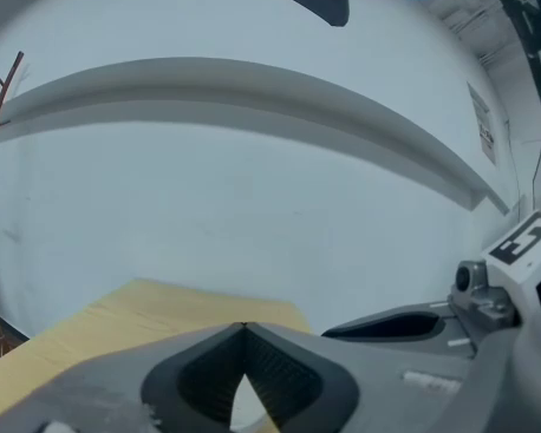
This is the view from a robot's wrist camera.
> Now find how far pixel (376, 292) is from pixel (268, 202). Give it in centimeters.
roughly 63.4 cm
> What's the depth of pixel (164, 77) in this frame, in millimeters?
roughly 468 mm
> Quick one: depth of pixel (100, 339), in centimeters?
roughly 19.5 cm
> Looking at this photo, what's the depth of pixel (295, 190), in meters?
roughly 0.632 m
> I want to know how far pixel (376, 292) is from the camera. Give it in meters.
roughly 0.734 m
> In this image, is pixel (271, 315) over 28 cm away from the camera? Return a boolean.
true
